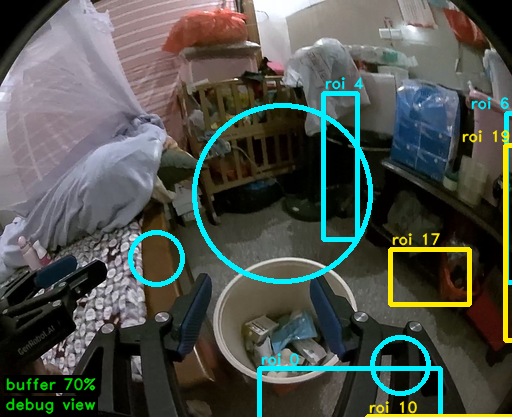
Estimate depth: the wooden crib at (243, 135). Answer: ~101.6 cm
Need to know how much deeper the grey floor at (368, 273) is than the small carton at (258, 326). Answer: ~33.1 cm
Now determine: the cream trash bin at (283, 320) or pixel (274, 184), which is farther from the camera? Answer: pixel (274, 184)
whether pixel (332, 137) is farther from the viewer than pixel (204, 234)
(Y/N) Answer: N
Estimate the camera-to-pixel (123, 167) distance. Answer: ~40.3 cm
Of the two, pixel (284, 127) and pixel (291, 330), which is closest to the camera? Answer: pixel (291, 330)
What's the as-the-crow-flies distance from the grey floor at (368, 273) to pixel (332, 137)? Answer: ~70.0 cm
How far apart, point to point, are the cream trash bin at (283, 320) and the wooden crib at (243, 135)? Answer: ~93.8 cm
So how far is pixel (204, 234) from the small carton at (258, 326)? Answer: ~80.6 cm
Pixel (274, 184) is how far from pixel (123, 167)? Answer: ~96.1 cm
